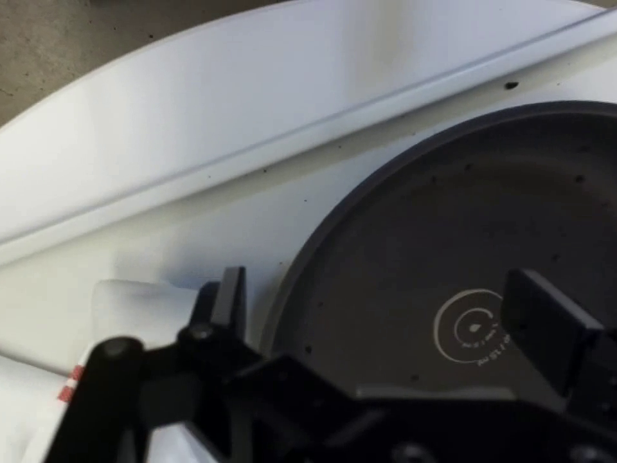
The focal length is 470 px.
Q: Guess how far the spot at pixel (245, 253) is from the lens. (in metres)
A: Roughly 0.298 metres.
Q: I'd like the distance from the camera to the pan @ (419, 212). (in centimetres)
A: Roughly 30.4 centimetres.
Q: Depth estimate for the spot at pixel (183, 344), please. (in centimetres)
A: Roughly 10.9 centimetres.
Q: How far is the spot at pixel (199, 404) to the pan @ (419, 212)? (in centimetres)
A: Roughly 22.0 centimetres.
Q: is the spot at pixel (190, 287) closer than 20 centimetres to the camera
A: No.
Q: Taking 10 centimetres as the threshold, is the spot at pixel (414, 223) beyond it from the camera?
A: Yes.
